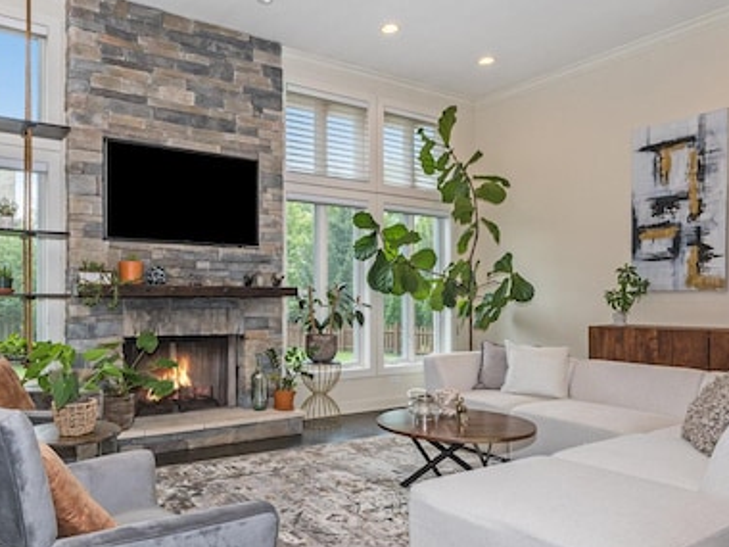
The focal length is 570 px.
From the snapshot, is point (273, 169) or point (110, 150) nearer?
point (110, 150)

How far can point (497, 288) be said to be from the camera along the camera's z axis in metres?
7.03

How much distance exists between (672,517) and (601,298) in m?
4.46

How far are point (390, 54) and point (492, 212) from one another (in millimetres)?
2438

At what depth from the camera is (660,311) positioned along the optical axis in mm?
5872

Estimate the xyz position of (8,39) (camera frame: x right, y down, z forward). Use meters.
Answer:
(-2.92, -1.92, 4.44)

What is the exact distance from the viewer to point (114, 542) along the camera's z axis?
1.33 m

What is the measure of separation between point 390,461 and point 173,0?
13.9 ft

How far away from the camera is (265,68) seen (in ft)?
18.8

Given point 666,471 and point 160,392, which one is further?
point 160,392

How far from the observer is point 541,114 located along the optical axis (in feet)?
23.1

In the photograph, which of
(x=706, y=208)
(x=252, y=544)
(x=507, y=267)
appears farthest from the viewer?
(x=507, y=267)

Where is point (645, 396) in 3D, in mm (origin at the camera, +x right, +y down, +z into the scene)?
(2040, 923, 4542)

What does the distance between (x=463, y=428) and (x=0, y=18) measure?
4626mm

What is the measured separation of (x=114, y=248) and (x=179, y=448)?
178cm

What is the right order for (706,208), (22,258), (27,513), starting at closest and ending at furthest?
(27,513), (22,258), (706,208)

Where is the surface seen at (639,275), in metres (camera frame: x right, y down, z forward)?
(2.62, 0.04, 6.02)

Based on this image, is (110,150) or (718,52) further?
(718,52)

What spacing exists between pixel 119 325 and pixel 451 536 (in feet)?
11.5

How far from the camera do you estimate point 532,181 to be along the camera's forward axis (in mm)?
7114

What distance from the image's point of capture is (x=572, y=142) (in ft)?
22.0

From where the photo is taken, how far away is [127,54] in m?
4.83

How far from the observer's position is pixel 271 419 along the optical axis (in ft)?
16.7
